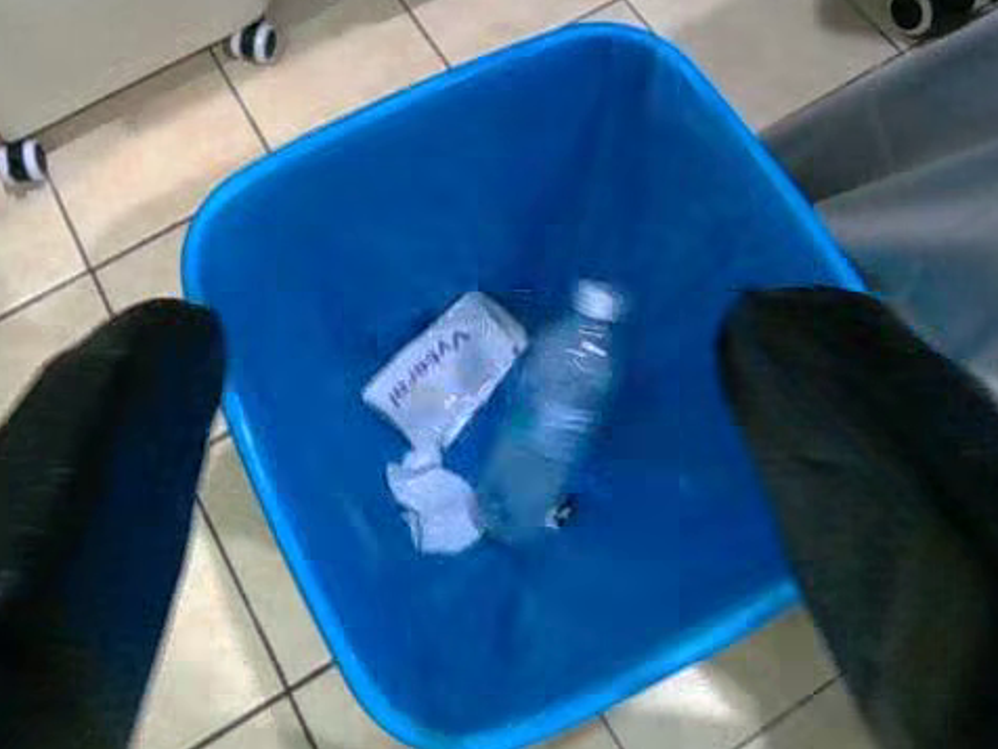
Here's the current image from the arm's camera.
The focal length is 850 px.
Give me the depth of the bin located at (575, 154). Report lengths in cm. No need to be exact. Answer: 49
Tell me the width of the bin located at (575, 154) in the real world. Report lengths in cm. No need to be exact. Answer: 27
